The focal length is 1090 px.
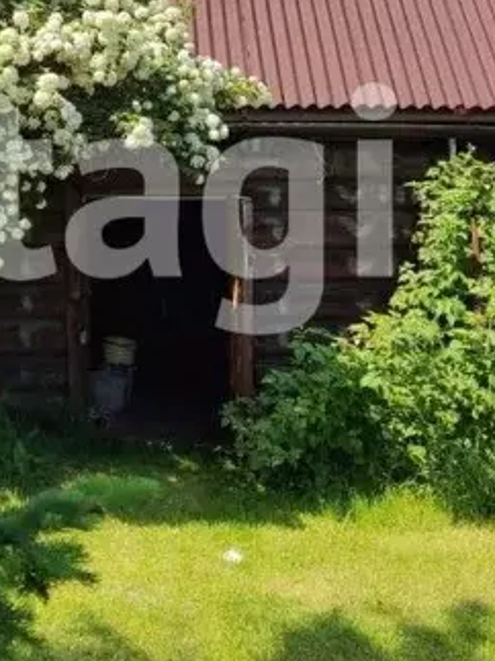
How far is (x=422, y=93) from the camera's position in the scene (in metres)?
7.61

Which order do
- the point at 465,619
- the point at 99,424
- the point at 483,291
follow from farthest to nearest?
the point at 99,424, the point at 483,291, the point at 465,619

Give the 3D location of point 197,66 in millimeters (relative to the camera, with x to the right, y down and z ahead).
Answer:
(-304, -1626, 6625)

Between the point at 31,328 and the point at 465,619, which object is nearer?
the point at 465,619

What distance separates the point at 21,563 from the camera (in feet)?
6.62

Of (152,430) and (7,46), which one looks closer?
(7,46)

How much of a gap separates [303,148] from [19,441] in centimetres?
283

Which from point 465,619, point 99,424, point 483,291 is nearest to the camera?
point 465,619

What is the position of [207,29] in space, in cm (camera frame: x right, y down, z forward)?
(-29, -226, 807)

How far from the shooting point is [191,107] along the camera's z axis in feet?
21.7

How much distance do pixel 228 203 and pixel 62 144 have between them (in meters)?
1.87

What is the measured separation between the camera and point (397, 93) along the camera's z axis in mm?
7589

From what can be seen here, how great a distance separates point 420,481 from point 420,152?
2415mm

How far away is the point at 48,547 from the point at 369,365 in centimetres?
507

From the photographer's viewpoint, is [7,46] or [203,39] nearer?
[7,46]

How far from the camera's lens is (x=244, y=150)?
25.1 feet

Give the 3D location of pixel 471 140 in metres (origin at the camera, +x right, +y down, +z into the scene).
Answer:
(1.58, -1.36, 7.91)

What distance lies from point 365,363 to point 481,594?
67.2 inches

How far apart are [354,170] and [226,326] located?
4.74 ft

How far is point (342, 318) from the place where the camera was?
812 cm

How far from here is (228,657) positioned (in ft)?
16.2

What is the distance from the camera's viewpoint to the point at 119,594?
5536mm

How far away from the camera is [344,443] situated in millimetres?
6893
